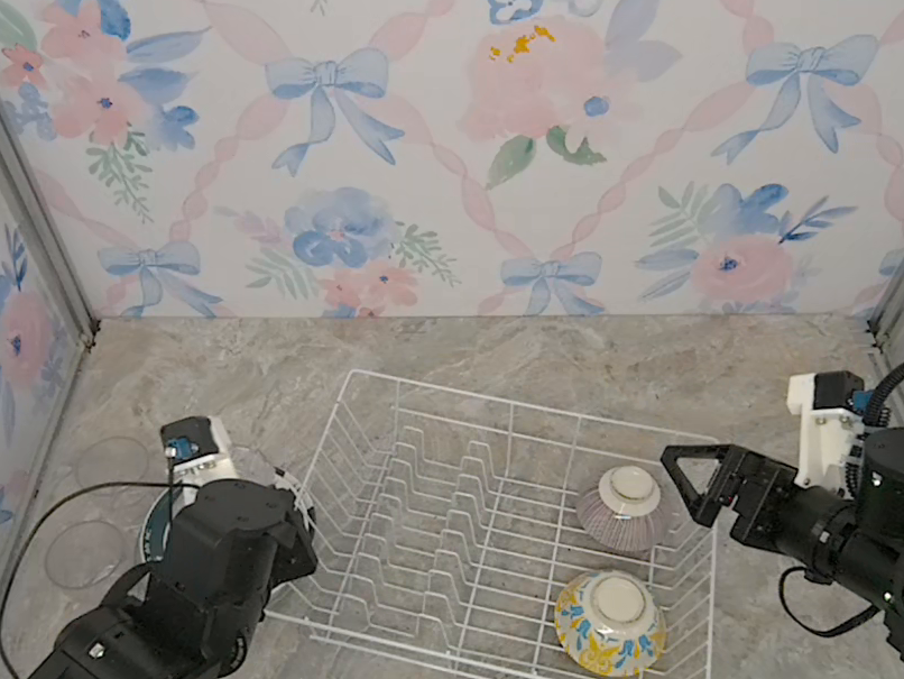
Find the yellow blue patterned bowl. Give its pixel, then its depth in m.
(610, 623), 0.855 m
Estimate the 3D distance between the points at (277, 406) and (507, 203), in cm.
40.9
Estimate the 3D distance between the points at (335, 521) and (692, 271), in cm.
62.2
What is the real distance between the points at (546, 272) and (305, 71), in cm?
43.0
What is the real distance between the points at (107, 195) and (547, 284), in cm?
61.2
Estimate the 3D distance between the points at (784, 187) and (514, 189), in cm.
35.3
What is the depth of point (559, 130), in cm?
103.0
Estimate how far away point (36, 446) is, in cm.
115.3
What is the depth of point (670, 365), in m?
1.177
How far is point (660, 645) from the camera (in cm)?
88.0
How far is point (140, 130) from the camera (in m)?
1.026
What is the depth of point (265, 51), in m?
0.946
